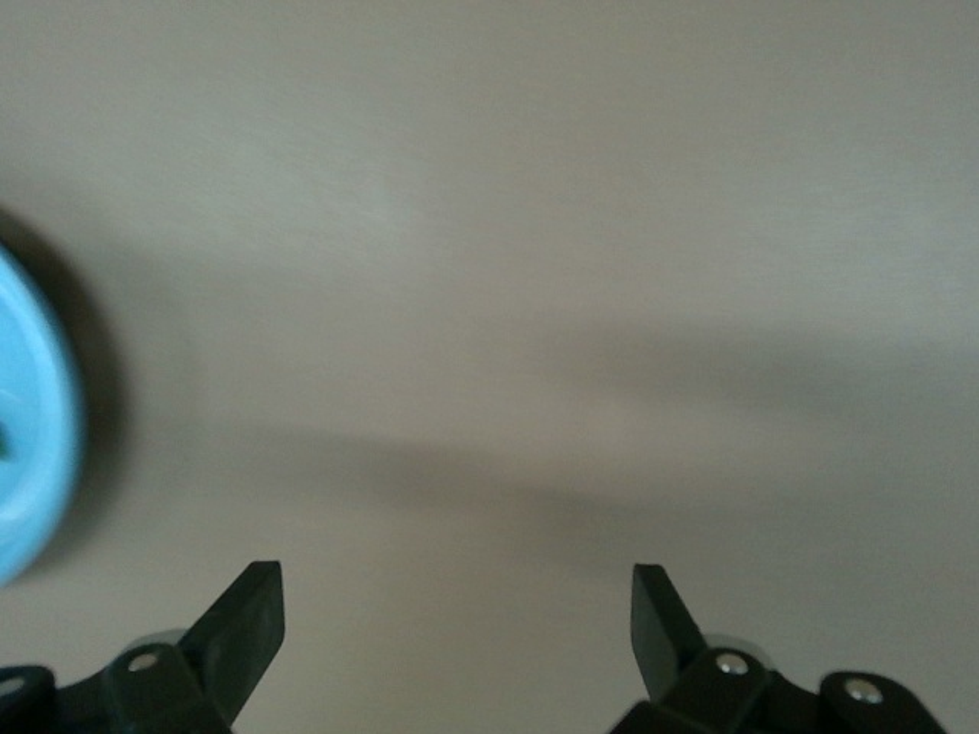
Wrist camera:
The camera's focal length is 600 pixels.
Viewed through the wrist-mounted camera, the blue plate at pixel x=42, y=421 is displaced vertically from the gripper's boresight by 1.2 inches up.
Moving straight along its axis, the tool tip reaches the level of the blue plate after 4.4 inches.
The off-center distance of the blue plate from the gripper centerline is 7.9 inches to the left.
